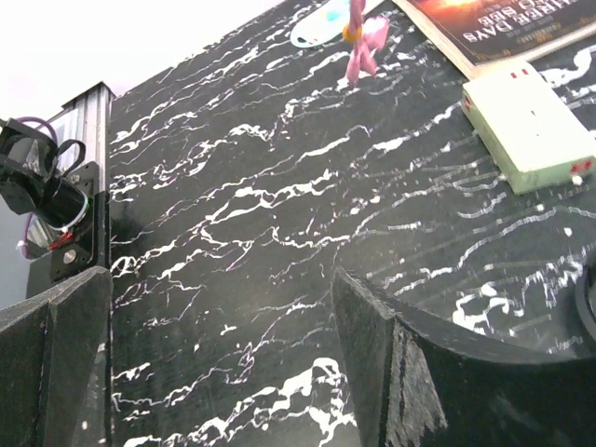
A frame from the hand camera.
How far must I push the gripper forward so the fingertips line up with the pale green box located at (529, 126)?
The forward offset of the pale green box from the gripper's fingertips along the gripper's axis is 18.2 centimeters.
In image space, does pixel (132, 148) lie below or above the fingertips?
Pixel (132, 148) appears above the fingertips in the image.
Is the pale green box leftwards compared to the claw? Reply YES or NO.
NO
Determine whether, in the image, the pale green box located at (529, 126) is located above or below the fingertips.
In the image, the pale green box located at (529, 126) is above the fingertips.
